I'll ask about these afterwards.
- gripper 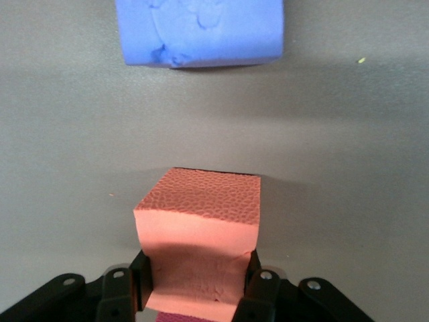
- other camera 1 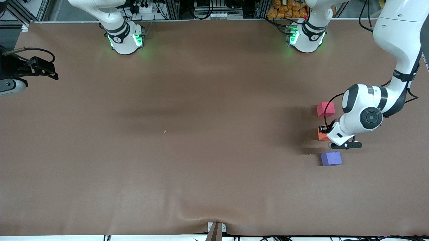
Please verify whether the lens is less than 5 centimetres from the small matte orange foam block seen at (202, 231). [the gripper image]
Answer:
No.
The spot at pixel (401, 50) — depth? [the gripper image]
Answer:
13.8 centimetres.
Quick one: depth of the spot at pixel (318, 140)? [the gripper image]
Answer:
15.8 centimetres.
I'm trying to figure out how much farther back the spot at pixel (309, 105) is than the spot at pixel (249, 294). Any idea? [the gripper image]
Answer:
5.2 centimetres.
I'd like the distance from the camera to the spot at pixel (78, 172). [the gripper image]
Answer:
18.3 centimetres.
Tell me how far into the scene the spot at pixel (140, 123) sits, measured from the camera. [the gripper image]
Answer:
16.6 centimetres.
